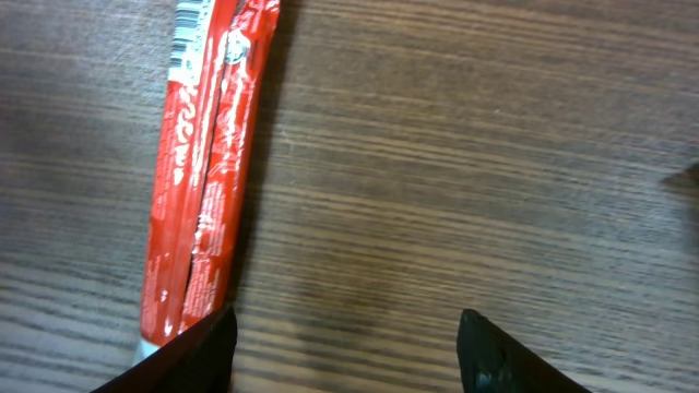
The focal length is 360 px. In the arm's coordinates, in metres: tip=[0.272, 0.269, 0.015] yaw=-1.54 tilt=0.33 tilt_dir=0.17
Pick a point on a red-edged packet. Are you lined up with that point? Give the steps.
Red-edged packet: at (222, 47)
Where the gripper would land: (349, 291)
Gap right in the picture ≈ -0.037 m
Gap up in the picture ≈ 0.076 m
Picture right, in the arm's axes = (cos(yaw), sin(yaw)) = (cos(-1.54), sin(-1.54)) = (0.031, -1.000)
Picture up, in the arm's axes = (-sin(yaw), cos(yaw)) = (1.000, 0.031)
Move = gap right × picture right + gap up × picture up = -0.037 × (0.031, -1.000) + 0.076 × (1.000, 0.031) = (0.075, 0.039) m
Goal = tip + move = (0.272, 0.269) + (0.075, 0.039) = (0.347, 0.308) m
Length of the move = √(0.075² + 0.039²) = 0.085 m
Lined up (within 0.02 m)? 0.085 ≥ 0.02, so no
